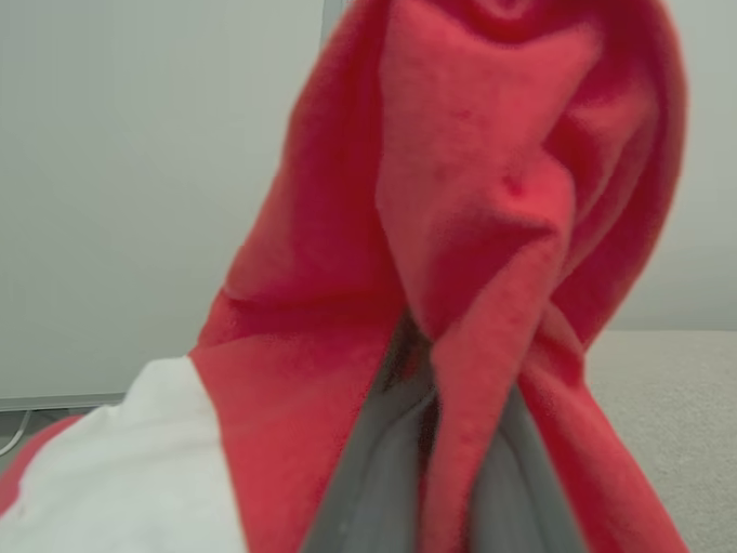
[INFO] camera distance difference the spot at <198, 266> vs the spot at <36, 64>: 141 millimeters
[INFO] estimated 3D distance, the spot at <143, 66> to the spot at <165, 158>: 100 millimeters
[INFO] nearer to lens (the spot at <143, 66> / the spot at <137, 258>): The spot at <143, 66>
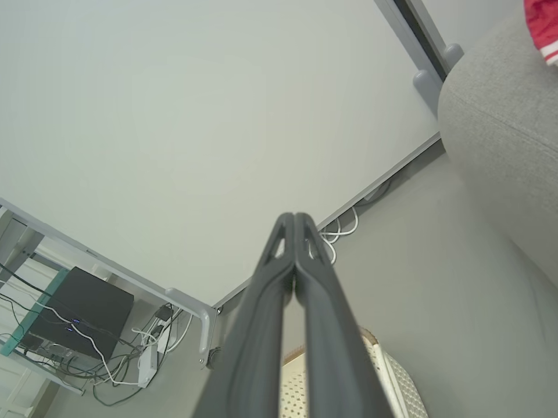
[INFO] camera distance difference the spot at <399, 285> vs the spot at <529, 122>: 398 millimeters
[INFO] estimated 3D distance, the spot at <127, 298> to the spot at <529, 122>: 2481 millimeters
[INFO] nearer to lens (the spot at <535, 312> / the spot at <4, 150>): The spot at <535, 312>
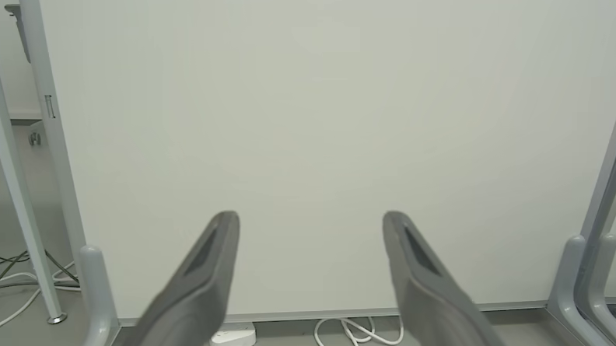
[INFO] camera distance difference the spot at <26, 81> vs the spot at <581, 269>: 1851 millimeters
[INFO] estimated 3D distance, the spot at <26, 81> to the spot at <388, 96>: 2920 millimeters
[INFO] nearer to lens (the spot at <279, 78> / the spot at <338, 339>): The spot at <279, 78>
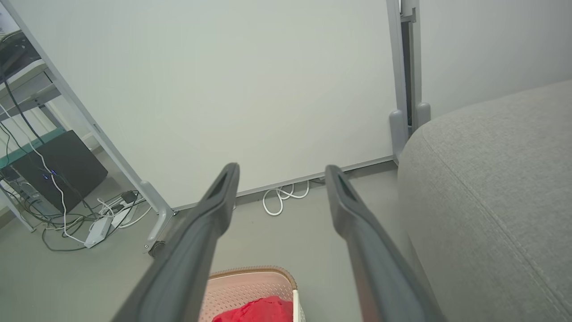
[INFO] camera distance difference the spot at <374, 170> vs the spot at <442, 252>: 557 millimeters
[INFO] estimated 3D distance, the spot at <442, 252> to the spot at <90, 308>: 1093 millimeters
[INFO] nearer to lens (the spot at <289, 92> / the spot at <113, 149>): The spot at <289, 92>
